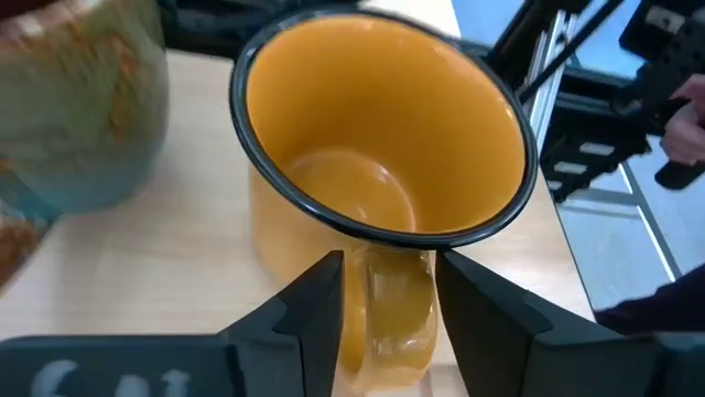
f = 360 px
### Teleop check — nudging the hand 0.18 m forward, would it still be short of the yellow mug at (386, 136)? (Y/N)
N.

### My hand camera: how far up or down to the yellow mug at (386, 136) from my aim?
Up: 0.027 m.

